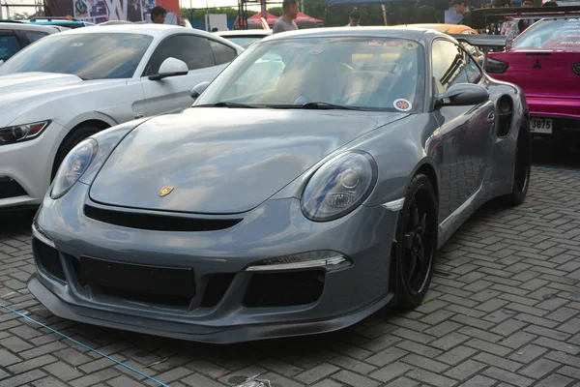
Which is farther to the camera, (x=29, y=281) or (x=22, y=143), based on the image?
(x=22, y=143)

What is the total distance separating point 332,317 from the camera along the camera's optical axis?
3.47 meters

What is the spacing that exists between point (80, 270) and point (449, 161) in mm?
2176

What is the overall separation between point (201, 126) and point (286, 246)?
1.19 m

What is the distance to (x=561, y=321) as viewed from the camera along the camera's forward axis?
4.00 m

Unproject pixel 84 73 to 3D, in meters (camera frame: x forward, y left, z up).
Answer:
(6.77, 1.74, 1.02)

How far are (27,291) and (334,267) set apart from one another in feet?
6.54

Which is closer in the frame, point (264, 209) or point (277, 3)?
point (264, 209)

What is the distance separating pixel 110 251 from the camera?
3488mm

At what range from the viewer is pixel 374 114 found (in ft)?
14.2

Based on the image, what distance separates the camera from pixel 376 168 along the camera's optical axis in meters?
3.73

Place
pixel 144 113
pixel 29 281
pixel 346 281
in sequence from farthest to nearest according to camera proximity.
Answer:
pixel 144 113 → pixel 29 281 → pixel 346 281

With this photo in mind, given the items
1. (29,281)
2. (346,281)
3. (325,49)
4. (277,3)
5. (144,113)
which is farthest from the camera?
(277,3)

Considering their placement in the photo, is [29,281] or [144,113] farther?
[144,113]

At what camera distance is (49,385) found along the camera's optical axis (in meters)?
3.28

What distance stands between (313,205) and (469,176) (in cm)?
191

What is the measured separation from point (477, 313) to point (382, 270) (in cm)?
76

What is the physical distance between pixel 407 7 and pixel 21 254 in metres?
22.5

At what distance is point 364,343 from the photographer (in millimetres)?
3701

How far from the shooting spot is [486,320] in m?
4.01

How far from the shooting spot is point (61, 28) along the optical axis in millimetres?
10516

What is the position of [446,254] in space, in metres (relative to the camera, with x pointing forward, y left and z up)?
(5.20, -1.01, -0.40)

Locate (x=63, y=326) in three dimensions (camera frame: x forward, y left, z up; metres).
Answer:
(3.91, 1.11, -0.65)
